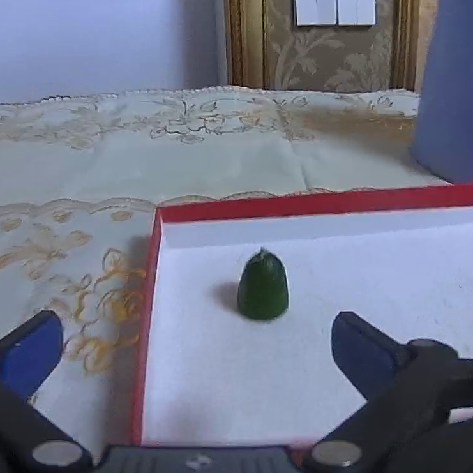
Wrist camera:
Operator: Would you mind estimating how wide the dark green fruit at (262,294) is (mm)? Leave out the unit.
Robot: 28
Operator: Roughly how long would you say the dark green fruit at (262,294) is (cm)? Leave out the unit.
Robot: 4.2
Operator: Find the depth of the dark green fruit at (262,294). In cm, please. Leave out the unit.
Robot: 26.6
